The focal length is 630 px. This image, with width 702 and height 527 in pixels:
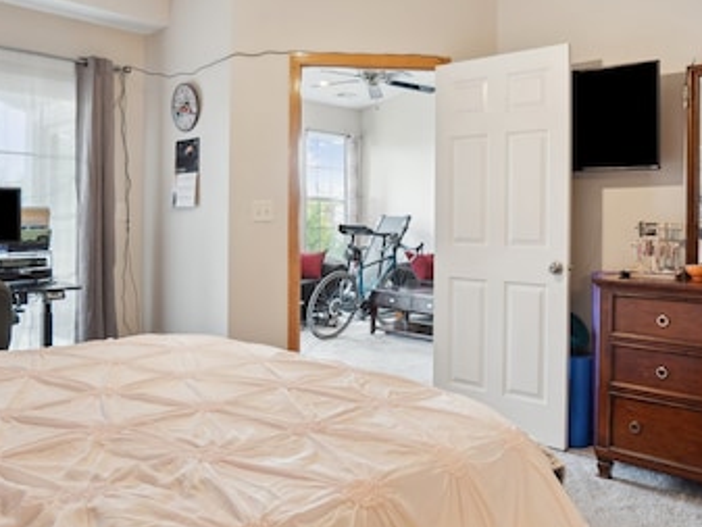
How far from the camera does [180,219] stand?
4.20 meters

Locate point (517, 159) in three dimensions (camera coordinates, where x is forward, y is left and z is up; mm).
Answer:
(3321, -899, 564)

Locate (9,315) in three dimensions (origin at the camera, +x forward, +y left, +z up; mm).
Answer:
(2798, 1443, -212)

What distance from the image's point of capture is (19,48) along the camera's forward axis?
3.97 meters

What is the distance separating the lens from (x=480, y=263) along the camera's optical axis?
351cm

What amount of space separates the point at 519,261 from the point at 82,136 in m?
2.91

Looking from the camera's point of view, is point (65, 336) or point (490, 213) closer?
point (490, 213)

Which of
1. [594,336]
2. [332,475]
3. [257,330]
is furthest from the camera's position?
[257,330]

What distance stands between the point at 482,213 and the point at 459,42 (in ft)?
3.57

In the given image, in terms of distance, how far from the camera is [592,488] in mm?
2755

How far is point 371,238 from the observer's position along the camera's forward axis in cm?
717

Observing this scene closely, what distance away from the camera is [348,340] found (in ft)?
20.3

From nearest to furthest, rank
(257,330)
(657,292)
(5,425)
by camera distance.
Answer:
(5,425) → (657,292) → (257,330)

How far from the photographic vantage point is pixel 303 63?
3.73 m

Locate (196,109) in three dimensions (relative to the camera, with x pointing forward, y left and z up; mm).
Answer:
(4045, 975, 992)

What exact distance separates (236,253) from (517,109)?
181 centimetres

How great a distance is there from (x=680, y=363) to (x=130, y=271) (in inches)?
138

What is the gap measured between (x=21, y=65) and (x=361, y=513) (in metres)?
3.91

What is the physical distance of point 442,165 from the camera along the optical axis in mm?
3626

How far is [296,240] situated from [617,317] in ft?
6.18

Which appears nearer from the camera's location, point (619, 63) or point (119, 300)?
point (619, 63)

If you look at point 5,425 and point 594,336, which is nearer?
point 5,425

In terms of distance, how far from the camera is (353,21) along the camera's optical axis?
3710 mm
